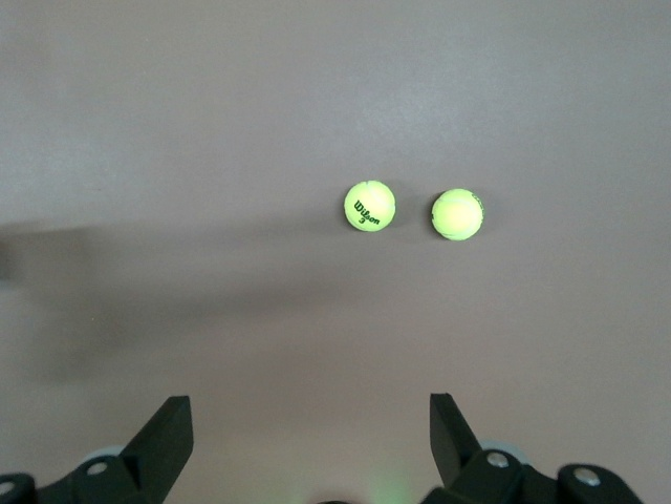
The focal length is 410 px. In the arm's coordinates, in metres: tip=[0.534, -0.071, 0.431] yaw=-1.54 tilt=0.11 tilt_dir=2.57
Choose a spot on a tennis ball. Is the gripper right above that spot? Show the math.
Tennis ball: pixel (369, 200)
Where the gripper would land: (346, 232)
Error right in the image ~ 0.032 m
Error up in the image ~ 0.051 m
Image right, in the arm's axes = (cos(yaw), sin(yaw)) = (cos(-1.54), sin(-1.54)) = (0.031, -1.000)
Image up, in the arm's axes = (-sin(yaw), cos(yaw)) = (1.000, 0.031)
Move = error right * image right + error up * image up = 0.032 * (0.031, -1.000) + 0.051 * (1.000, 0.031) = (0.052, -0.030) m
New position = tip + move = (0.534, -0.071) + (0.052, -0.030) = (0.586, -0.101) m
Distance to move = sqrt(0.052**2 + (-0.030)**2) = 0.060 m
Lined up (within 0.02 m)? 0.060 >= 0.02, so no
